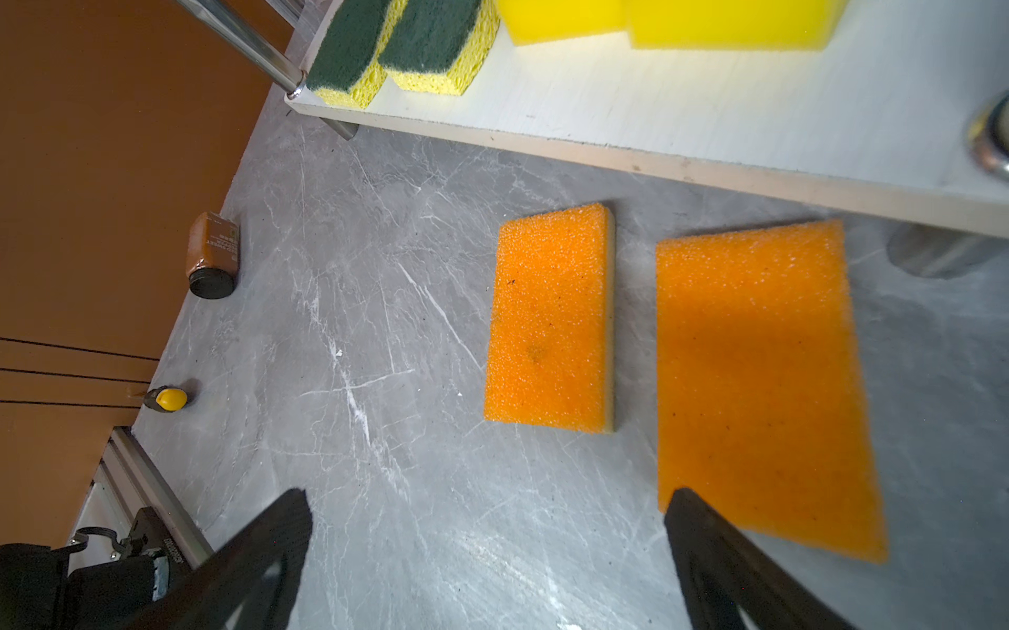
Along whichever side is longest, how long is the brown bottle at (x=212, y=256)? around 11.0 centimeters
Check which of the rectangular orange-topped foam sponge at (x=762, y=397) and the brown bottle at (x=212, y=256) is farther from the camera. the brown bottle
